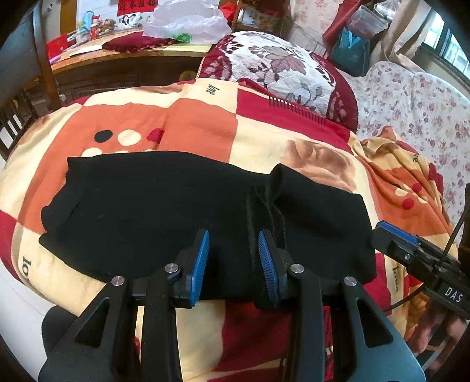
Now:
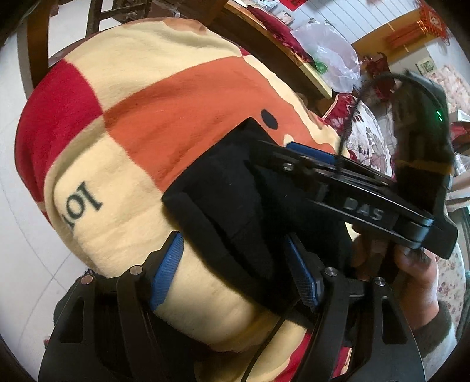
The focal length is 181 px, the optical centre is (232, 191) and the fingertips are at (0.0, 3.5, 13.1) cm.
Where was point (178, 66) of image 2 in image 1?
[37, 162]
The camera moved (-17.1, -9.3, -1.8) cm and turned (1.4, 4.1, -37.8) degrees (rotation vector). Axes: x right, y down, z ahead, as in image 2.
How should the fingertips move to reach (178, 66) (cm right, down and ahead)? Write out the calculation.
Match in image 1: (37, 162)
Lens distortion: too large to triangulate
Depth ≈ 15.6 cm
Right of the camera ≈ -5.8 cm
Down from the camera ≈ -13.6 cm
Offset = (right, down, depth) − fingertips = (-5.8, -13.6, 15.6) − (0.0, 3.5, 13.1) = (-5.8, -17.1, 2.5) cm
Between the fingers? no
